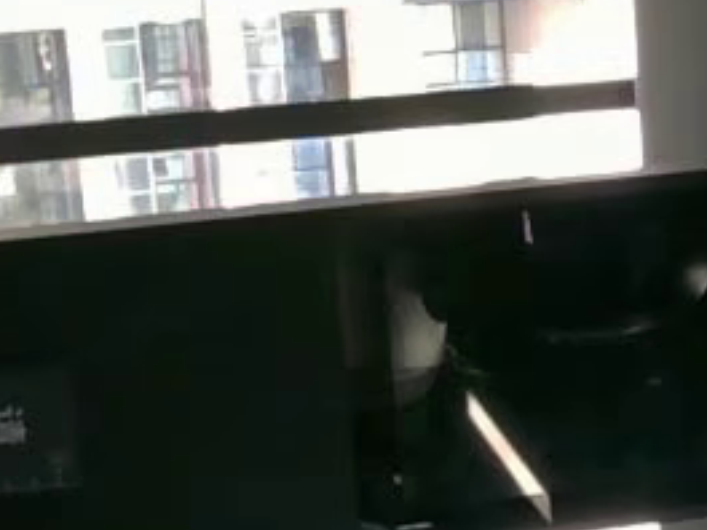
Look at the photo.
Q1. What is the depth value of the spot at pixel (547, 103)? Measure in centimetres. Format: JSON
A1. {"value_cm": 283}

Q2. What is the depth value of the spot at pixel (6, 84)? Measure in centimetres. Format: JSON
A2. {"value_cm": 276}

Q3. Could you figure out which of the spot at pixel (9, 52) and the spot at pixel (555, 207) is farther away? Format: JSON
A3. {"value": "spot at pixel (9, 52)"}

Q4. Work out how far the spot at pixel (395, 167) is from the camera's viewpoint. Measure in centimetres. Format: JSON
A4. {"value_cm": 287}

Q5. Is the spot at pixel (298, 81) nearer than 100 centimeters to the camera or not? Format: JSON
A5. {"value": false}

Q6. How far is the spot at pixel (303, 338) from me, looking through this camera? Measure in centimetres. Format: JSON
A6. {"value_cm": 49}

